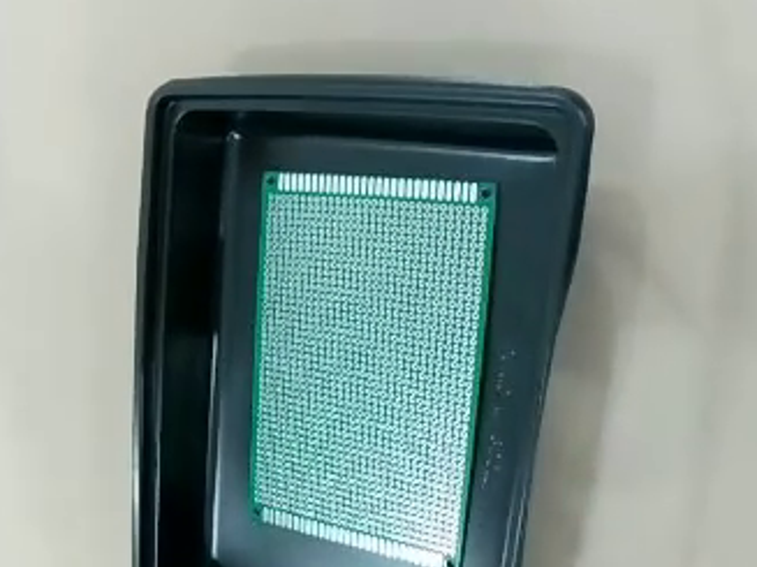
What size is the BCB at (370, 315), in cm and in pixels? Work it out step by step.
Real span ≈ 12.2 cm
Edge pixels: (356, 550), (379, 176)
Span in the image = √((379 - 356)² + (550 - 176)²) = 375 px
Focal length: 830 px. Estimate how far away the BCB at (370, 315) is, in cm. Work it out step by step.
Distance from the camera = focal length × real span / span in the image = 830 × 12.2 / 375 = 27.0 cm
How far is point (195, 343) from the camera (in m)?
0.277
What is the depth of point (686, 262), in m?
0.212
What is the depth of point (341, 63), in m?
0.246
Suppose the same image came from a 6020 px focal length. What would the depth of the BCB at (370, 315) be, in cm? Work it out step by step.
Distance from the camera = focal length × real span / span in the image = 6020 × 12.2 / 375 = 195.9 cm
